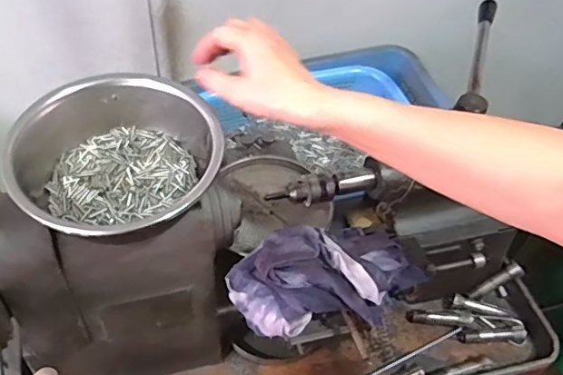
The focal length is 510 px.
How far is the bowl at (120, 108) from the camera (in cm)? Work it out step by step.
Opposite edges: (3, 155), (223, 155)
Actual size: about 19.4 cm
Apparent size = 223 - 3 = 220 px
Depth = focal length * actual size / apparent size = 510 * 19.4 / 220 = 45.0 cm
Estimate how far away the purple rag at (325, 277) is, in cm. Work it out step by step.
Opposite edges: (228, 297), (420, 266)
Actual size: about 18.8 cm
Apparent size = sqrt((420 - 228)^2 + (297 - 266)^2) = 194 px
Depth = focal length * actual size / apparent size = 510 * 18.8 / 194 = 49.4 cm
